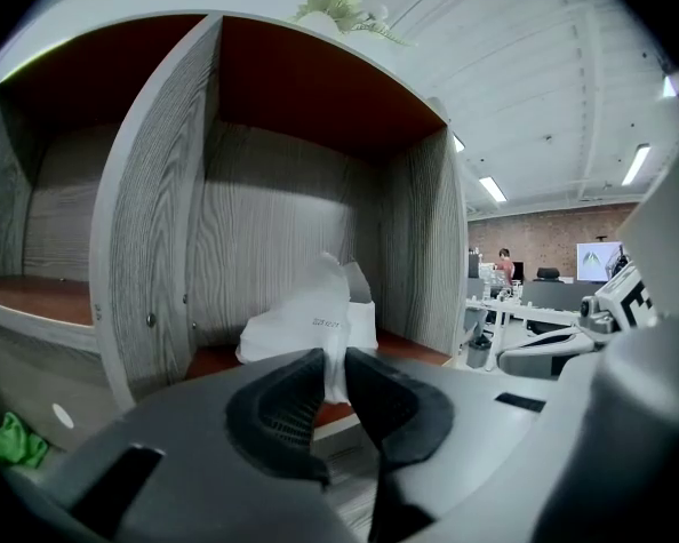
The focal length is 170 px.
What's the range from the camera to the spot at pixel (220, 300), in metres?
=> 0.158 metres.
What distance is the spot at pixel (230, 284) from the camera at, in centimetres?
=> 16.4 centimetres.
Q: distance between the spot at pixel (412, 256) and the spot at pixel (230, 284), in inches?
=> 8.5 inches.
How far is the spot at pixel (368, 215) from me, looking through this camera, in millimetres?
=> 248 millimetres.
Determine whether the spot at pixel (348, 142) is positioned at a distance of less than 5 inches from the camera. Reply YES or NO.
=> NO.
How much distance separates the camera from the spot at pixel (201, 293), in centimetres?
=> 14.8 centimetres.
